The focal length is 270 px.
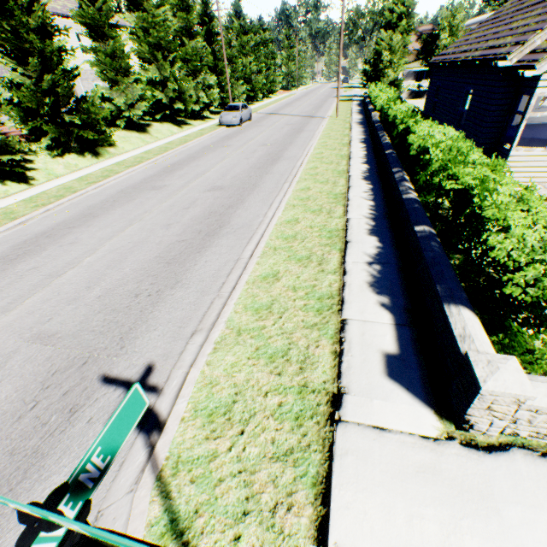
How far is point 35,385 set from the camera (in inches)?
161

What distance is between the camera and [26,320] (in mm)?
5293

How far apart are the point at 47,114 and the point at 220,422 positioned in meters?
18.7

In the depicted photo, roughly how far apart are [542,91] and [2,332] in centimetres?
1439

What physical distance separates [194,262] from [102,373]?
306 cm

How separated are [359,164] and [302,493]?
39.6 ft

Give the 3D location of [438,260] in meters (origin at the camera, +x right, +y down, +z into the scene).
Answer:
(2.72, -0.22, 4.52)

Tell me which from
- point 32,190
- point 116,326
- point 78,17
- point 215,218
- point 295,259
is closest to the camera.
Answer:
point 116,326

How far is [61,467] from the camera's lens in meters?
3.16

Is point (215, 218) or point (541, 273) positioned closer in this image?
point (541, 273)

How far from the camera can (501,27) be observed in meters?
10.5

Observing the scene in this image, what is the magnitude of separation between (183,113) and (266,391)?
86.8 ft

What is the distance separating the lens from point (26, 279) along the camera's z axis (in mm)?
6480

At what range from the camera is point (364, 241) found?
21.8 feet

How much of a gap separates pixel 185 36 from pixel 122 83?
1110cm

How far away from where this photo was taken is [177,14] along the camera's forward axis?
24422 millimetres

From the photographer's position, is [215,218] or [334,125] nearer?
[215,218]

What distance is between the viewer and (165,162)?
15.3m

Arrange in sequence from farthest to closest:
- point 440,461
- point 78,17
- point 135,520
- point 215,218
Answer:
point 78,17
point 215,218
point 440,461
point 135,520

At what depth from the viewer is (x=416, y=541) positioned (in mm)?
2406

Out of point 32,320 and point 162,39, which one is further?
point 162,39

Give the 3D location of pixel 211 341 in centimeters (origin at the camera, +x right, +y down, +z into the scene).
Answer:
(-100, 110, 442)

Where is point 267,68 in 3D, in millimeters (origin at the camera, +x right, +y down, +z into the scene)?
(-978, -36042, 48156)
